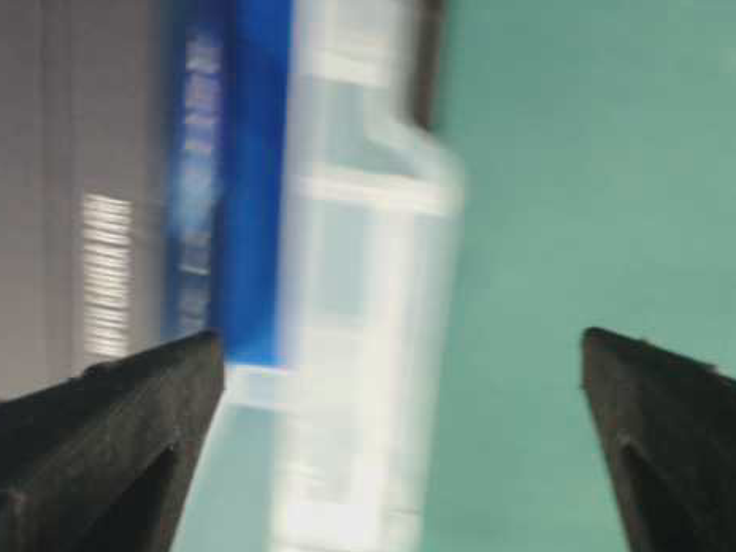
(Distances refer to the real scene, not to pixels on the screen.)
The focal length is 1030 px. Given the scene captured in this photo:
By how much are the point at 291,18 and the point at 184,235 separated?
7.9cm

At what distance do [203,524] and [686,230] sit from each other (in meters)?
0.207

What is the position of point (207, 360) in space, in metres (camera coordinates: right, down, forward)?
(-0.023, 0.012, 0.149)

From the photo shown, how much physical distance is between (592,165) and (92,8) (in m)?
0.164

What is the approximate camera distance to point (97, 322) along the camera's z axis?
243mm

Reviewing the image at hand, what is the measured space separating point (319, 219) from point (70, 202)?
8.3cm

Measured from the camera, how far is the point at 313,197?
0.569 ft

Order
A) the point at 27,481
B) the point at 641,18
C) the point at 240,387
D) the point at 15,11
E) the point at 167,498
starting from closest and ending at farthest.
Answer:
the point at 27,481 < the point at 167,498 < the point at 15,11 < the point at 641,18 < the point at 240,387

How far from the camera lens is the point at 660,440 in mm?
123

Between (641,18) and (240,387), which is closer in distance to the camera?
(641,18)

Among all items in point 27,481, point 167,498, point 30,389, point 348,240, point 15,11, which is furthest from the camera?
point 30,389

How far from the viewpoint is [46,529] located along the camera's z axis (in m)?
0.099

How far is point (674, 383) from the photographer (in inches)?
4.68

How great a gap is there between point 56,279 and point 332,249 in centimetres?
9.2

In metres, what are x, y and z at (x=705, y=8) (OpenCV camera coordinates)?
(0.098, -0.078, 0.300)

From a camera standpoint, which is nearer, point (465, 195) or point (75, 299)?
point (75, 299)

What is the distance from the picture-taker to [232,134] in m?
0.284

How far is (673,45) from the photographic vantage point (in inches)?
11.98

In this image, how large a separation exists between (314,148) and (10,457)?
8.6cm

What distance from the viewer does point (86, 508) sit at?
0.108 meters

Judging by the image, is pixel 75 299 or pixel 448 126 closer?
pixel 75 299

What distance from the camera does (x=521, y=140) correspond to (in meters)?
0.319

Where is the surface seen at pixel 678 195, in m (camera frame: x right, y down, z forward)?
(0.097, -0.025, 0.321)
